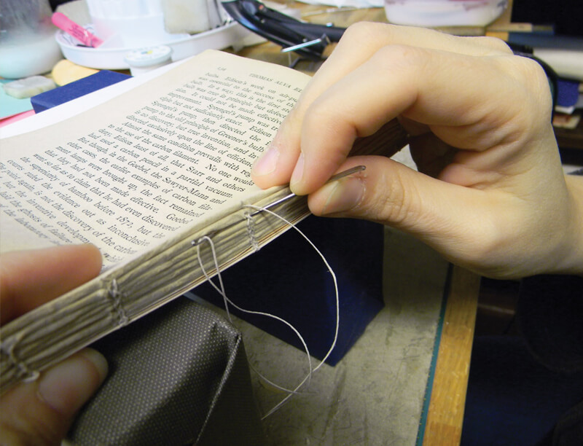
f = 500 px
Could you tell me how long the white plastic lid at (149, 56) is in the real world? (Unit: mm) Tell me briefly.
The estimated length of the white plastic lid at (149, 56) is 48 mm.
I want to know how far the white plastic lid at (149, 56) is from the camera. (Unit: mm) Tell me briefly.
From the lens, the white plastic lid at (149, 56) is about 510 mm away.
